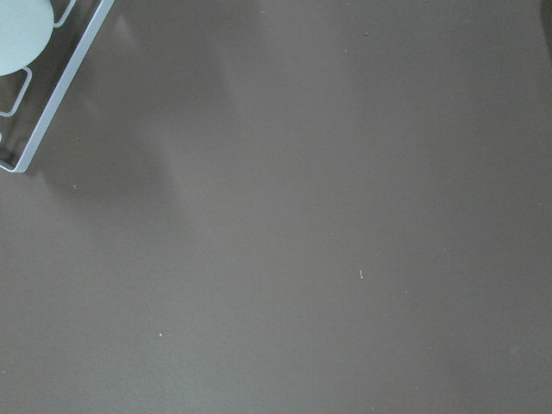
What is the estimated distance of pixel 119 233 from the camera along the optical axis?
35.7cm

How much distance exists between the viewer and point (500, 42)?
340 millimetres

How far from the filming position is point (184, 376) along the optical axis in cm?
36.4

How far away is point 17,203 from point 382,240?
12.84 inches

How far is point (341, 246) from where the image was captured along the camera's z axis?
354mm

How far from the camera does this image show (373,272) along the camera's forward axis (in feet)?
1.163

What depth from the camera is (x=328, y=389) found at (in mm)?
362

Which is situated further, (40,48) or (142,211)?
(142,211)

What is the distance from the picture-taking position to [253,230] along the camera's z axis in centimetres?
35.4

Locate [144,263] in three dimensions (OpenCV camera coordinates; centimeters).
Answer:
(-11.8, 4.8, 35.8)

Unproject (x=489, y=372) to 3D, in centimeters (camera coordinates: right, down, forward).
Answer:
(19.1, 14.6, 35.8)

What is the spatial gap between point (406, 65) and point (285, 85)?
0.105 meters

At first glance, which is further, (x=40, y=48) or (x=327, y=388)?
(x=327, y=388)

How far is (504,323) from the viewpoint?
13.97 inches

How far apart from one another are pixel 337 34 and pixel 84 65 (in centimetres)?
22.0

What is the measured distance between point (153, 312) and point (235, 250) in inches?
3.67

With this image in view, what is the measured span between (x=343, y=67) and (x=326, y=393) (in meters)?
0.289

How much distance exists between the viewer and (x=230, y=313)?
360mm

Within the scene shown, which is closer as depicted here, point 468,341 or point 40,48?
point 40,48

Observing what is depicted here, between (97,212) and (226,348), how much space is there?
0.549 ft

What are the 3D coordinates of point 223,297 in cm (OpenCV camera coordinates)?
(-4.7, 7.8, 35.9)
